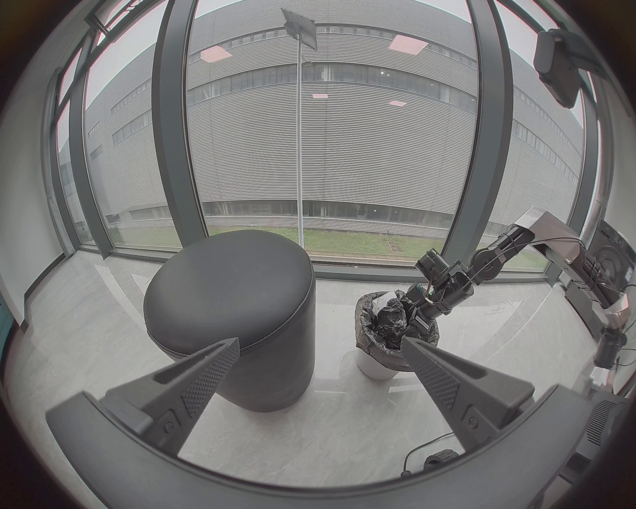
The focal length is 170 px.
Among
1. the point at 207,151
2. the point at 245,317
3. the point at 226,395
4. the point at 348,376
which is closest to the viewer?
the point at 245,317

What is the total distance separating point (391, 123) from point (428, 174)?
0.284 meters

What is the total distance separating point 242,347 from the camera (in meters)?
0.174

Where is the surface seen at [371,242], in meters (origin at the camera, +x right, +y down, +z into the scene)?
(0.276, -0.068, 0.879)

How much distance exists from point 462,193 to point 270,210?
0.973 meters

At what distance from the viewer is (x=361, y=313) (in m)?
0.456

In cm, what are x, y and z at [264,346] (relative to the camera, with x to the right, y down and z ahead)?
(-6.4, 10.8, 18.8)

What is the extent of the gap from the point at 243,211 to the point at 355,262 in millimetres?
662

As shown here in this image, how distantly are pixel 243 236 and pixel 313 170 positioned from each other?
0.501m

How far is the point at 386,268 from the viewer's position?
0.940 metres

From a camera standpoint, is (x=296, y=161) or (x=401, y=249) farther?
(x=401, y=249)

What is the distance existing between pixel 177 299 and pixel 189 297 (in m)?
0.020

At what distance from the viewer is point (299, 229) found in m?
0.867

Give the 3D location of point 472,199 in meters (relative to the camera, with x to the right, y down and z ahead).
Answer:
(0.725, -0.264, 0.620)

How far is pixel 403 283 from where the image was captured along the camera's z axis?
0.902m

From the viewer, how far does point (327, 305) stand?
0.778 metres

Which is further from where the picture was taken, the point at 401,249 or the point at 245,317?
the point at 401,249

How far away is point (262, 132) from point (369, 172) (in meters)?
0.501

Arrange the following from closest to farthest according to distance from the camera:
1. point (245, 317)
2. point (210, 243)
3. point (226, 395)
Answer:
point (245, 317)
point (226, 395)
point (210, 243)

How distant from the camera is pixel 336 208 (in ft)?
2.617

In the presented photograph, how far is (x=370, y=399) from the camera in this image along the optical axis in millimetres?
441

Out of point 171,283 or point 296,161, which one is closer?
point 171,283

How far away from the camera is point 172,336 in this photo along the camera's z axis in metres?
0.163
